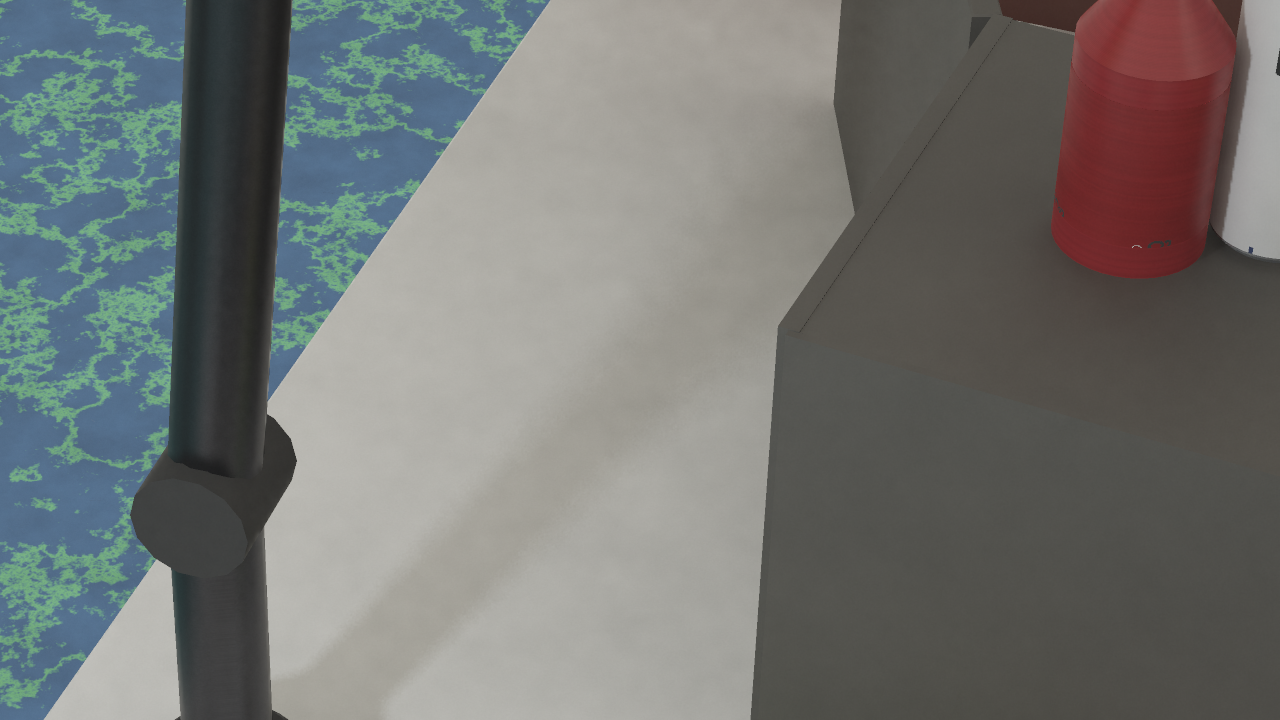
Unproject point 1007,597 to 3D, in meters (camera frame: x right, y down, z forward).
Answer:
(0.146, 0.094, 1.411)

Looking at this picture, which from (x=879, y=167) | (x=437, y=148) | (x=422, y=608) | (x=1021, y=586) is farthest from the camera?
(x=437, y=148)

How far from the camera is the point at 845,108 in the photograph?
2014 mm

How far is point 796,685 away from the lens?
1.49 metres

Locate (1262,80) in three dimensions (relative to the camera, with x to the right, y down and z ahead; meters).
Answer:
(0.243, -0.109, 1.382)

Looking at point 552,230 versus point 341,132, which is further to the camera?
point 341,132

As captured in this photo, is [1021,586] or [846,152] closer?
[1021,586]

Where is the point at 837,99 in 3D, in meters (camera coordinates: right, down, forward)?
(0.114, -0.151, 2.050)

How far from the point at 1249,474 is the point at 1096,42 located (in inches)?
7.07

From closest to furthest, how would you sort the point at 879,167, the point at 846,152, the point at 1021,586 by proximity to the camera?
the point at 1021,586 → the point at 879,167 → the point at 846,152

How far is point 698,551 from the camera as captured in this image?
68.92 inches

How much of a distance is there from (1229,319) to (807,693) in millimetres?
241

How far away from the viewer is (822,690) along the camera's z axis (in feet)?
4.86

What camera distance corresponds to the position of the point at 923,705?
4.799 feet

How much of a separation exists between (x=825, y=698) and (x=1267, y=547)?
224 millimetres

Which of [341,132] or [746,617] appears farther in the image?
[341,132]

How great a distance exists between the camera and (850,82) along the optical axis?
199.1cm

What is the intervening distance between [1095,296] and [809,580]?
16.6 centimetres

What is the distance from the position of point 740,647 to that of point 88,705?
30.9 centimetres

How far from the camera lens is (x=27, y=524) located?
2968mm

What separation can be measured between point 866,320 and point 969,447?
2.55 inches

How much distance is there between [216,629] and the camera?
151.0 centimetres

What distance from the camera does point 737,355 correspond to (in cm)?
187.8
